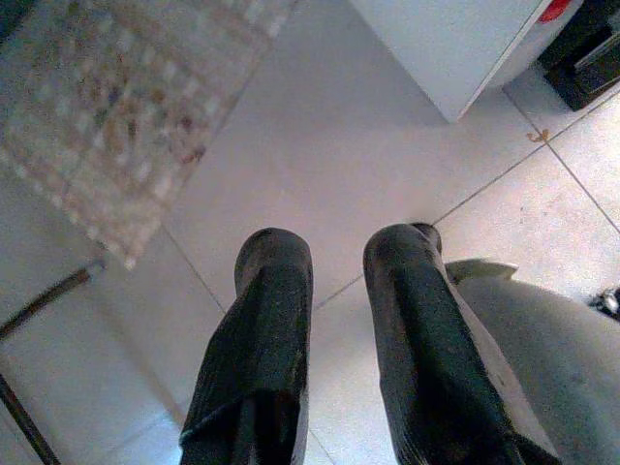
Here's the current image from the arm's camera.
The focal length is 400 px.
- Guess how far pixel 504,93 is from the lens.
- 57.9 centimetres
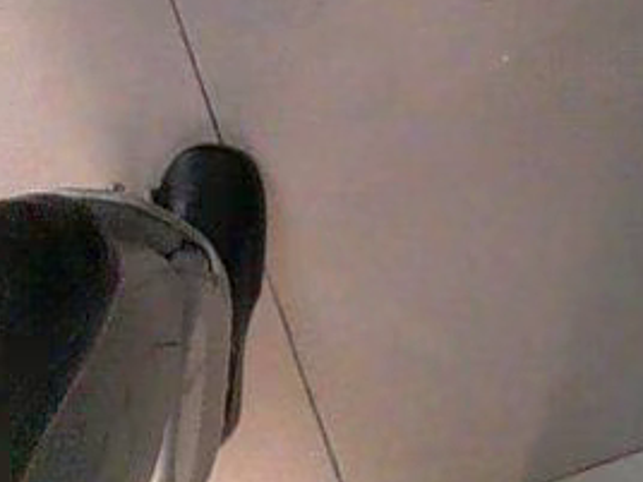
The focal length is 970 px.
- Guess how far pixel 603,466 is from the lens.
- 65.2 centimetres
